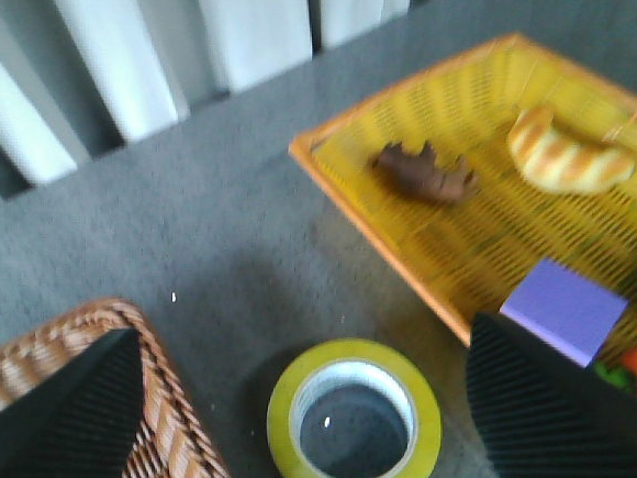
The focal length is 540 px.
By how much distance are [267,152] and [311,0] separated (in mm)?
180

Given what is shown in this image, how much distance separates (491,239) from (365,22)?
32.7cm

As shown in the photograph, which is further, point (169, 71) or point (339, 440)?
point (169, 71)

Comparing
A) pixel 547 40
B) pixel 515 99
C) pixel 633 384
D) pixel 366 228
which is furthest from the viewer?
pixel 547 40

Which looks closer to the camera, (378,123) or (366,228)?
(366,228)

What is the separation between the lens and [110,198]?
1.807 feet

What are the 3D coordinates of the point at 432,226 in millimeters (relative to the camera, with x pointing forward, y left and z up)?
(483, -102, 11)

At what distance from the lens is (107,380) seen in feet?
0.299

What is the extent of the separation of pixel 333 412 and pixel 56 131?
385 mm

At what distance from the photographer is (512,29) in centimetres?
63.3

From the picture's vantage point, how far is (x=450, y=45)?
628 mm

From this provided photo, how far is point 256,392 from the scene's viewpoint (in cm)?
42.4

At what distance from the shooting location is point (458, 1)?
0.674 meters

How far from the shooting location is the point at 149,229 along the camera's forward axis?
20.60 inches

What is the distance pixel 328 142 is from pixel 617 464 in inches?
17.08

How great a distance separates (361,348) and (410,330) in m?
0.071

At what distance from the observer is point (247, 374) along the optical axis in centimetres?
43.3

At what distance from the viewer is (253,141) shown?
57.8 centimetres

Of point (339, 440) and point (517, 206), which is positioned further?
point (517, 206)

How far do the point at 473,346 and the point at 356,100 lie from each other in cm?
51.4

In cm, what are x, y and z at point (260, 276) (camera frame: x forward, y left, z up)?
(48.4, 5.2, -3.3)

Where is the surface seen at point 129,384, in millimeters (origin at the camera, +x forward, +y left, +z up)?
(100, 34, -26)

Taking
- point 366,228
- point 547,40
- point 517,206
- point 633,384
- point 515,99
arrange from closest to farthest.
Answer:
1. point 633,384
2. point 366,228
3. point 517,206
4. point 515,99
5. point 547,40
